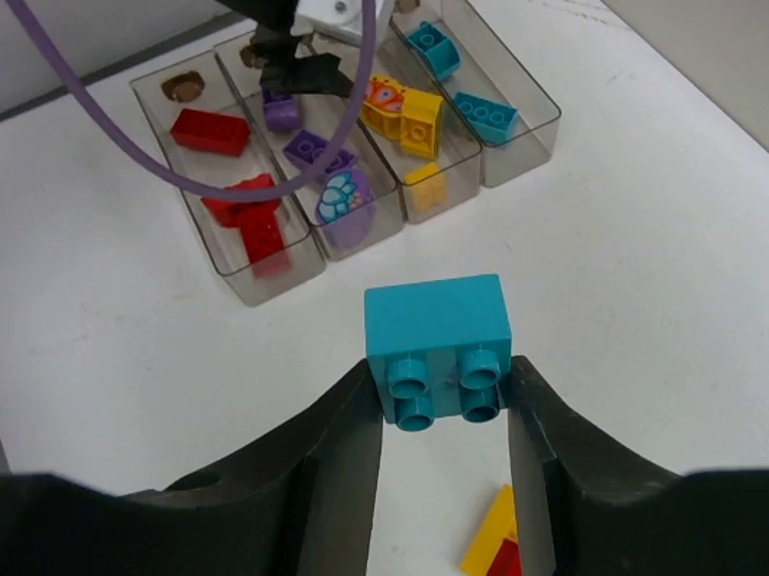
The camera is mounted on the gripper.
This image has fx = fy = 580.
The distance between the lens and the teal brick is 0.13 m.
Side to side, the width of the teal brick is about 0.03 m.
